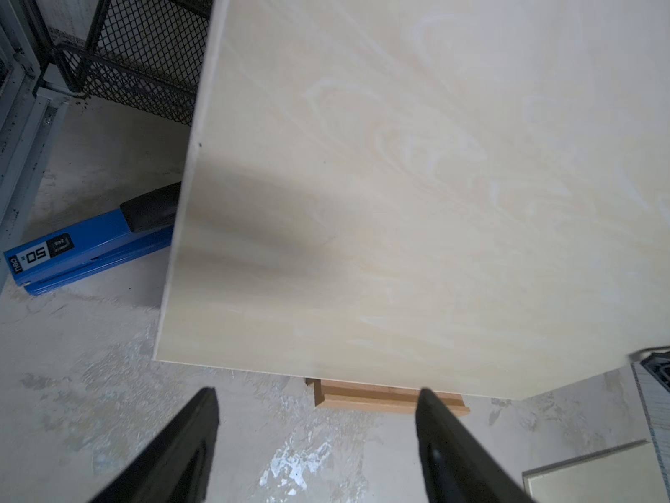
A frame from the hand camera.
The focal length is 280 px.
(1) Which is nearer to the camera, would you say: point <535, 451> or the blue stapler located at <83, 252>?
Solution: The blue stapler located at <83, 252>
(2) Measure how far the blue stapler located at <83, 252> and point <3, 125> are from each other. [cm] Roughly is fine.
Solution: 15 centimeters
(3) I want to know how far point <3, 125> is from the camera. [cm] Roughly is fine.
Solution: 23 centimeters
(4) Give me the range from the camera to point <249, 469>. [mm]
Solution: 263 millimeters
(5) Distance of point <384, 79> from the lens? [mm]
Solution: 90 millimeters
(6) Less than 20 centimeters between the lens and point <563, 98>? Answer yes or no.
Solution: Yes
